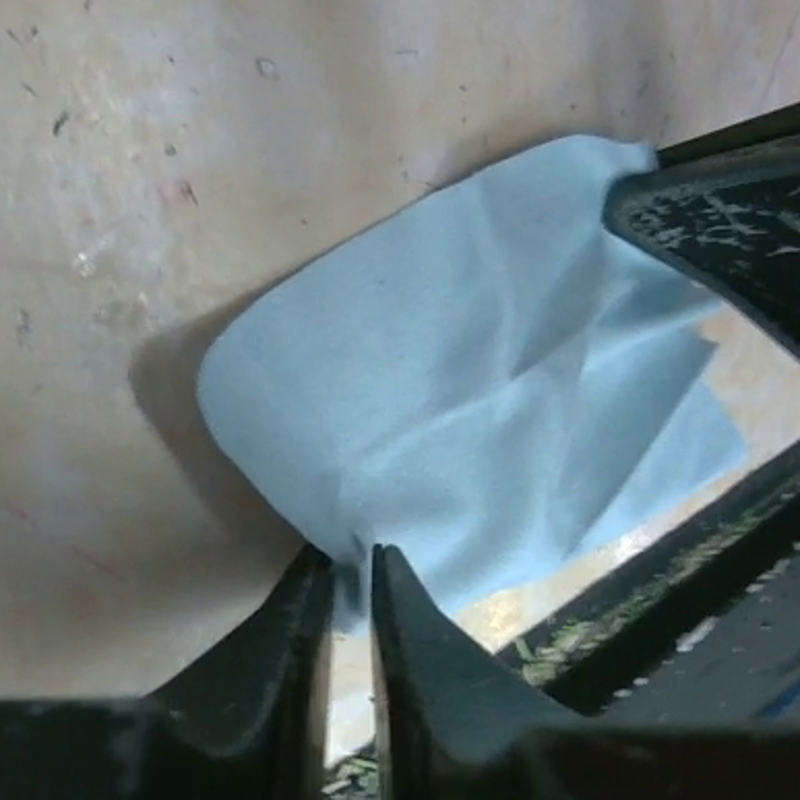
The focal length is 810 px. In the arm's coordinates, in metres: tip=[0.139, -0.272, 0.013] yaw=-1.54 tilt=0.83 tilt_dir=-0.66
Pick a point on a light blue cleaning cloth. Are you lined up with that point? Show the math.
Light blue cleaning cloth: at (470, 393)
Going straight down, the gripper lands at: (348, 564)
Gap right in the picture ≈ 0.029 m
Gap up in the picture ≈ 0.028 m
Picture right, in the arm's axes = (cos(yaw), sin(yaw)) = (cos(-1.54), sin(-1.54)) = (0.031, -1.000)
Picture up, in the arm's axes = (-sin(yaw), cos(yaw)) = (1.000, 0.031)
Move = gap right × picture right + gap up × picture up = 0.029 × (0.031, -1.000) + 0.028 × (1.000, 0.031) = (0.029, -0.028) m
Goal = tip + move = (0.139, -0.272) + (0.029, -0.028) = (0.168, -0.300) m
Length of the move = √(0.029² + (-0.028)²) = 0.040 m
Lined up (within 0.02 m)? 0.040 ≥ 0.02, so no
